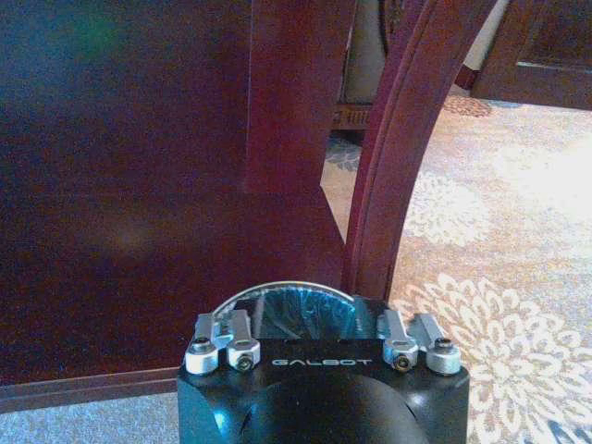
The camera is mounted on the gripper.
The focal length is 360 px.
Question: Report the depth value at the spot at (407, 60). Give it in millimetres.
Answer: 340 mm.

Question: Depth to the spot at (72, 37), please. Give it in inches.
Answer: 22.3 in.

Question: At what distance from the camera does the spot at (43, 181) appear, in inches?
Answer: 26.9 in.

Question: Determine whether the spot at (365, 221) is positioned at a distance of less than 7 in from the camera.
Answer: No.

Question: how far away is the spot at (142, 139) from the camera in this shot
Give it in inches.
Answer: 27.3 in.

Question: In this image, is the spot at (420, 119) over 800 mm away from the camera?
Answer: No.

